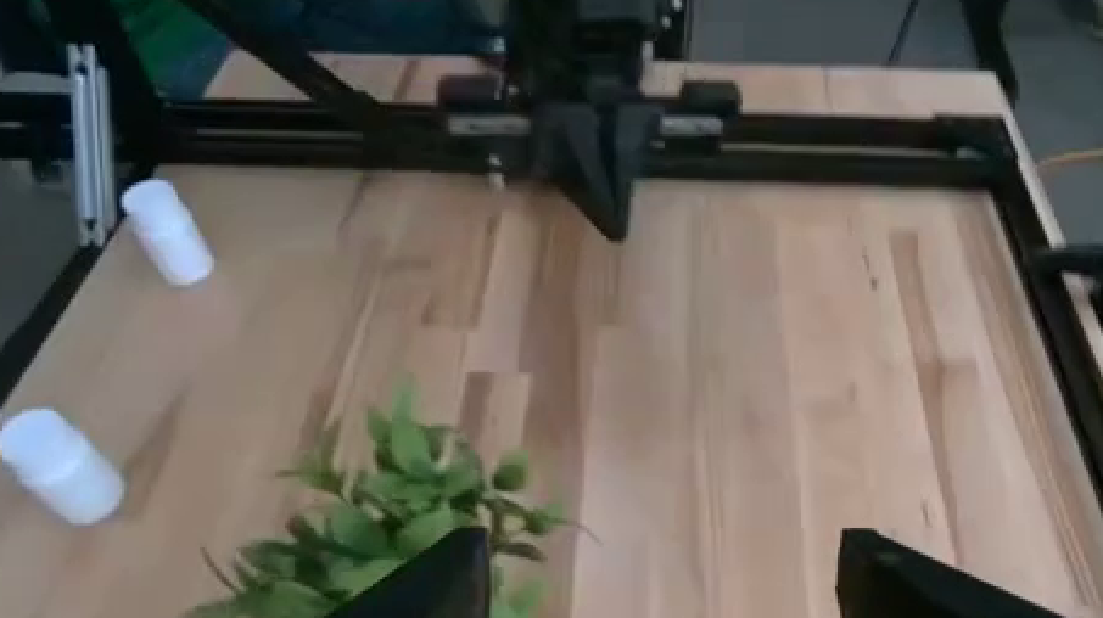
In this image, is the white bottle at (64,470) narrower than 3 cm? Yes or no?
no

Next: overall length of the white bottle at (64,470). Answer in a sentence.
The longest visible dimension of the white bottle at (64,470) is 8 cm.

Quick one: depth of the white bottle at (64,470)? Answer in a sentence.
Along the camera's viewing axis, the white bottle at (64,470) is 45 cm out.

